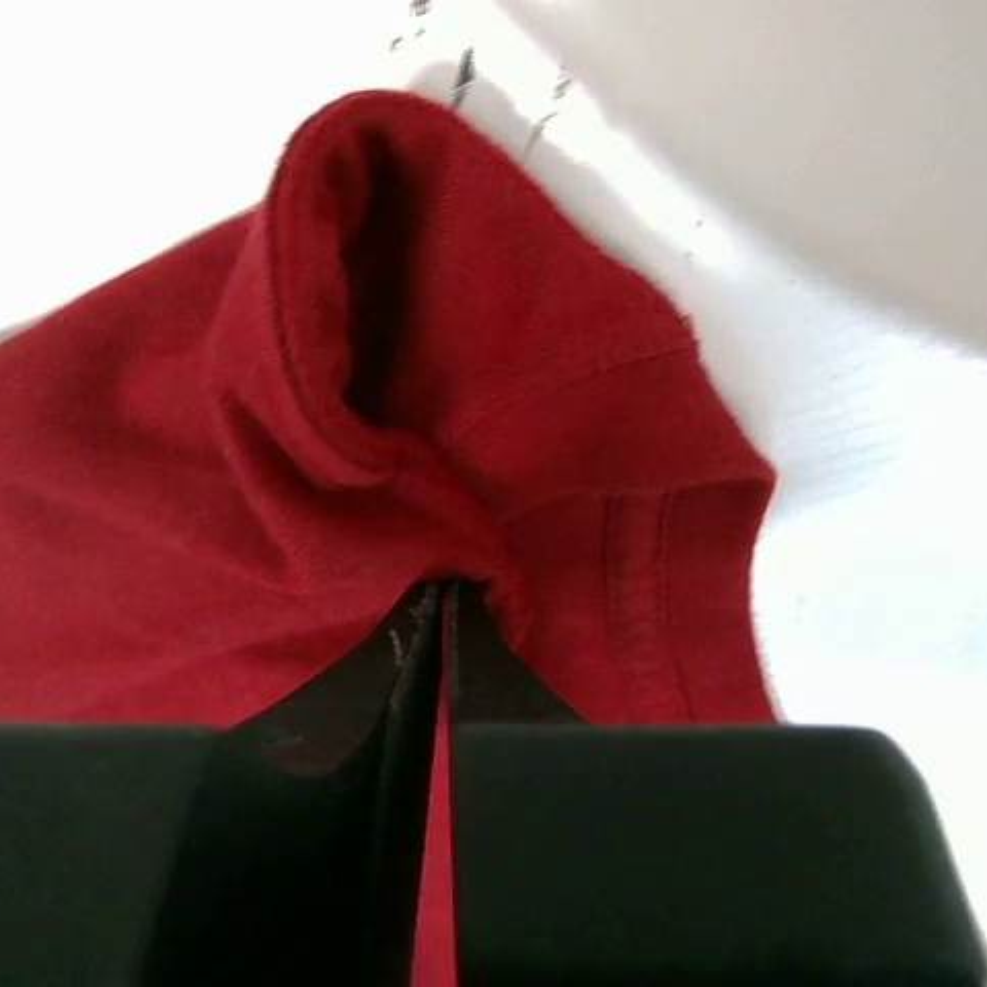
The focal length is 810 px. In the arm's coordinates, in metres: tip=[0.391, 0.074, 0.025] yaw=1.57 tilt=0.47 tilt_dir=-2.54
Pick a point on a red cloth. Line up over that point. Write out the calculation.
Red cloth: pixel (112, 535)
Going straight down, the gripper lands at: (458, 567)
Offset right in the image ≈ -0.059 m
Offset up in the image ≈ 0.011 m
Image right, in the arm's axes = (cos(yaw), sin(yaw)) = (cos(1.57), sin(1.57)) = (0.001, 1.000)
Image up, in the arm's axes = (-sin(yaw), cos(yaw)) = (-1.000, 0.001)
Move = offset right × image right + offset up × image up = -0.059 × (0.001, 1.000) + 0.011 × (-1.000, 0.001) = (-0.011, -0.059) m
New position = tip + move = (0.391, 0.074) + (-0.011, -0.059) = (0.380, 0.015) m
Length of the move = √((-0.011)² + (-0.059)²) = 0.060 m
Already lined up (within 0.02 m)? 0.060 ≥ 0.02, so no
